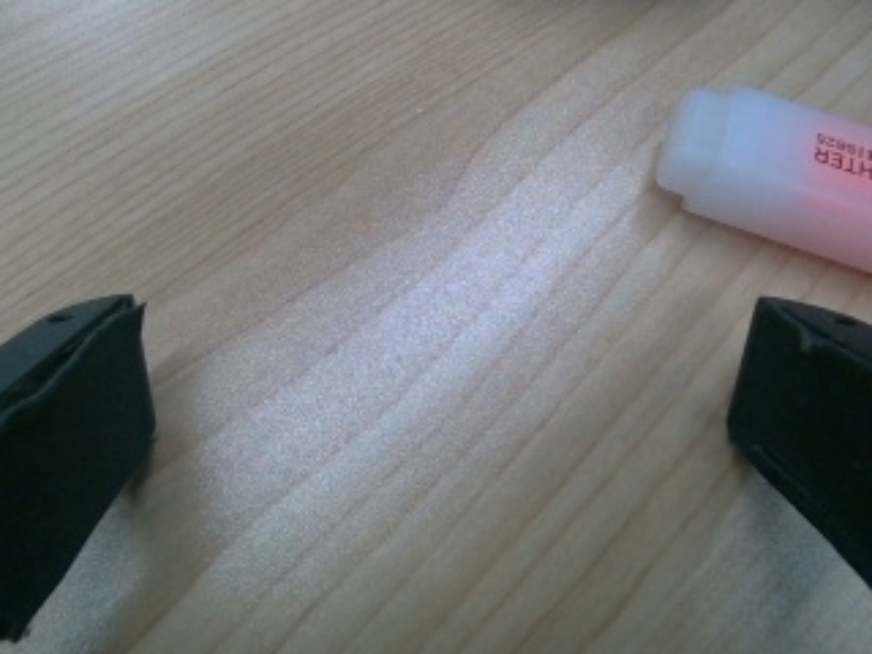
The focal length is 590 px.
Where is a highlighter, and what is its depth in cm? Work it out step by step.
Pixel: (832, 192)
Edges: (812, 252), (854, 122)
Apparent size = sqrt((854 - 812)^2 + (252 - 122)^2) = 137 px
True size: about 2.4 cm
Distance = focal length * true size / apparent size = 590 * 2.4 / 137 = 10.3 cm
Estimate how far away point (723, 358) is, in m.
0.10
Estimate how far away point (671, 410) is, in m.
0.10
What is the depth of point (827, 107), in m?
0.12
